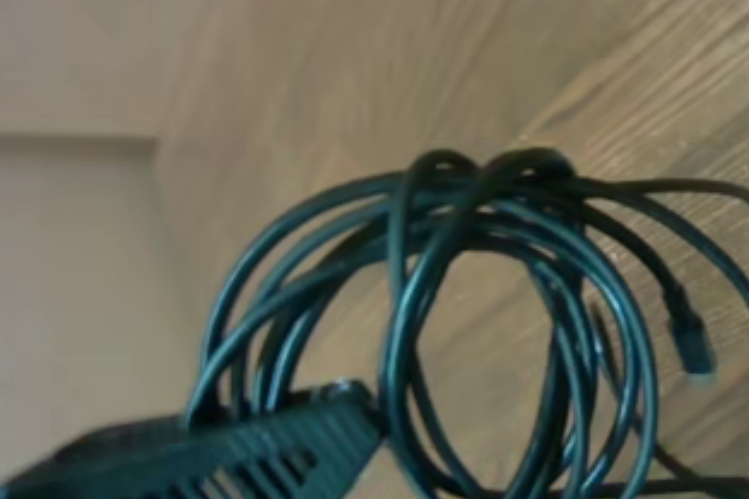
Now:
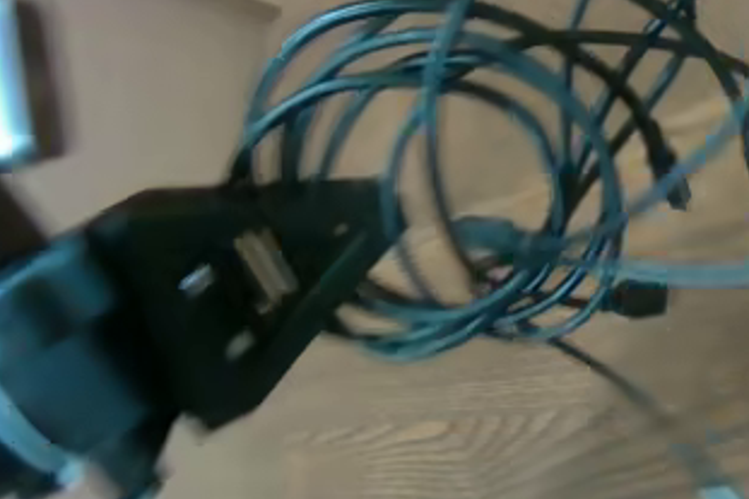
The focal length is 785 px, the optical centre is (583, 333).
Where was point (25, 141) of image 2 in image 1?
moved
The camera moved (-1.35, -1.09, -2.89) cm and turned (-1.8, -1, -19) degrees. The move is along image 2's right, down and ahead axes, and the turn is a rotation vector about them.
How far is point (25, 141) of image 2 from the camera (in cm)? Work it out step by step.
Match in image 1: it moved, so can't triangulate
Depth ~ 19.7 cm
